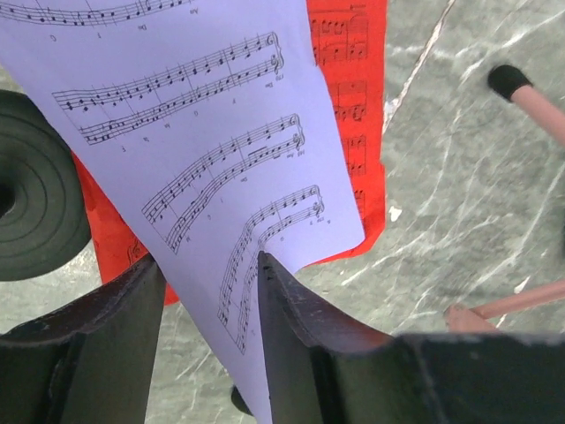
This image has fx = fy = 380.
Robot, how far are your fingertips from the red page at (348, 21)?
approximately 18.7 centimeters
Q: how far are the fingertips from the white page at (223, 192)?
approximately 9.3 centimeters
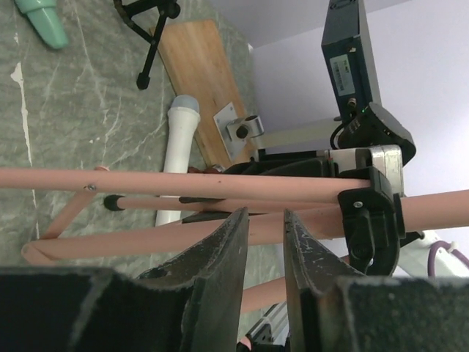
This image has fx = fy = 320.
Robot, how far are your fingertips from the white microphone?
approximately 38.0 centimeters
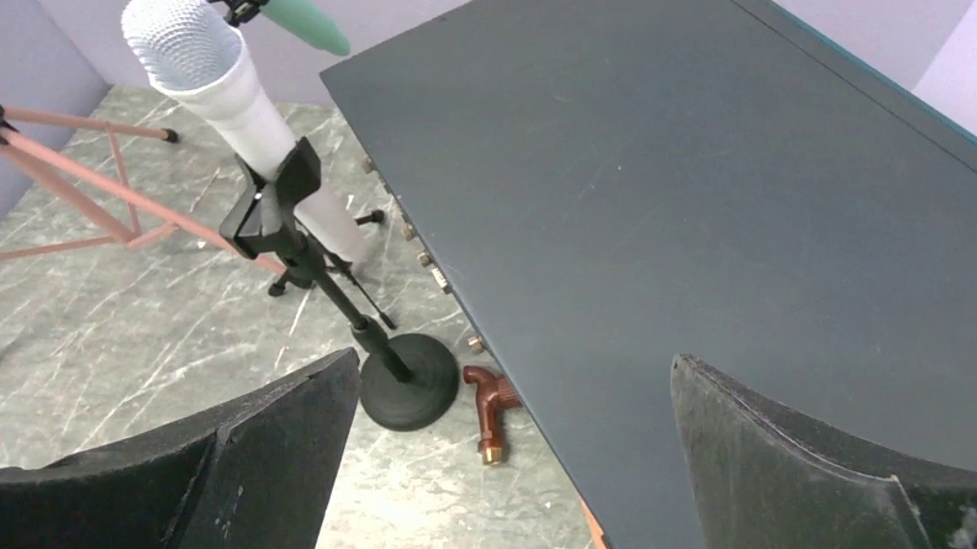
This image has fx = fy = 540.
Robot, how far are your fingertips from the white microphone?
approximately 23.0 centimeters
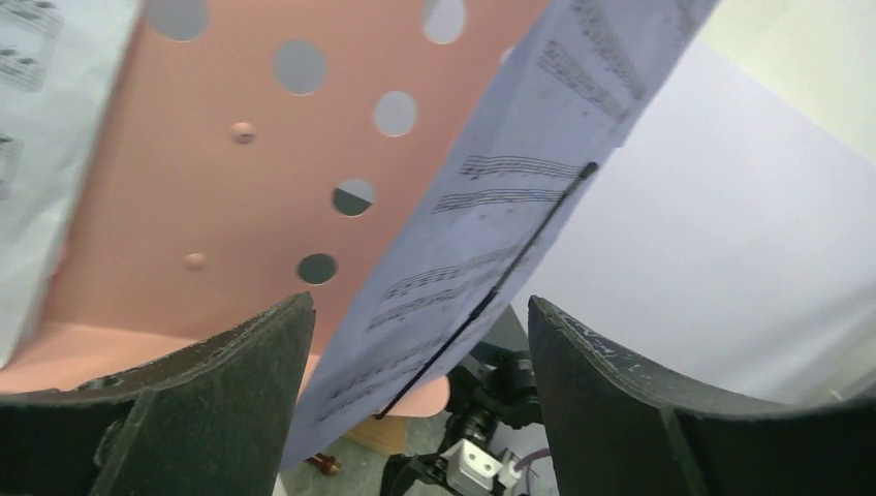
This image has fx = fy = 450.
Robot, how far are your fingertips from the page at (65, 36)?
approximately 13.7 centimeters
